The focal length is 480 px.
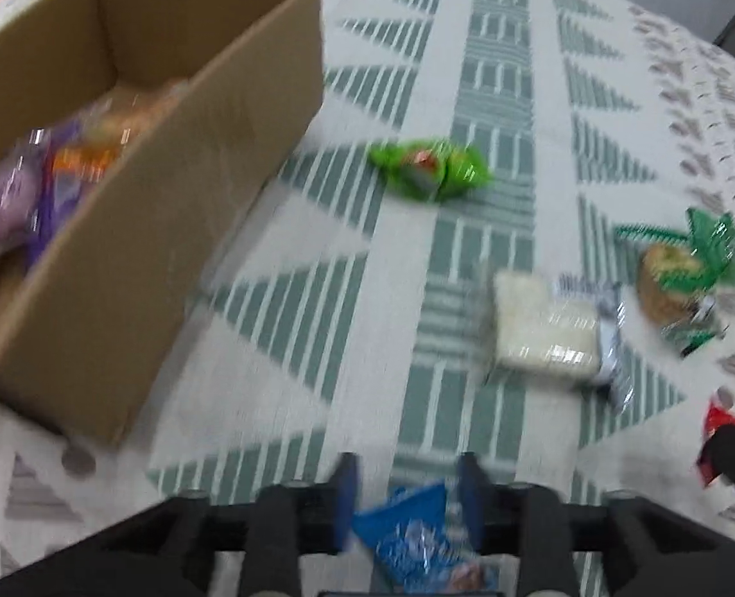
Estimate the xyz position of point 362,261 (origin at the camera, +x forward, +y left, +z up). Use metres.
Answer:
(0.224, 0.003, 0.017)

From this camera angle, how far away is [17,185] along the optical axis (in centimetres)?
17.0

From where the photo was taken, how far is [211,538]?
8.4cm

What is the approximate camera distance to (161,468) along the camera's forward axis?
0.569ft

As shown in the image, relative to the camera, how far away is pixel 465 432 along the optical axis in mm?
194

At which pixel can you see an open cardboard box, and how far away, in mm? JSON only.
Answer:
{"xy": [156, 242], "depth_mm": 145}

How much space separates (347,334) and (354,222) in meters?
0.060

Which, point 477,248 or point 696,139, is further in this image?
point 696,139

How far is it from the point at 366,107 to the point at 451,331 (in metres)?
0.151

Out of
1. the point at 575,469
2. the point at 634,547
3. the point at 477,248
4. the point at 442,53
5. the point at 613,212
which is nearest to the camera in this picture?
the point at 634,547

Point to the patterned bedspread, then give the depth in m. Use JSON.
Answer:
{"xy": [299, 332], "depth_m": 0.205}

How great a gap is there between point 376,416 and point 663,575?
5.73 inches

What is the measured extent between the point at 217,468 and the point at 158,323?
0.062m

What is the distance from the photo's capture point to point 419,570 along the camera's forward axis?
0.158 metres

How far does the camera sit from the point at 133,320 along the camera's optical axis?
0.480ft

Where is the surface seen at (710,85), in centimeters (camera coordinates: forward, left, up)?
(37.2, -35.3, 24.1)

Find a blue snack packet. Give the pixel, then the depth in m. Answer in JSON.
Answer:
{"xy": [414, 541], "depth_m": 0.164}

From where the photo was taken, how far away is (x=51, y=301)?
0.341ft

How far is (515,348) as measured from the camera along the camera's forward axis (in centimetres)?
19.2

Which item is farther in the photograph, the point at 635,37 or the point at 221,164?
the point at 635,37
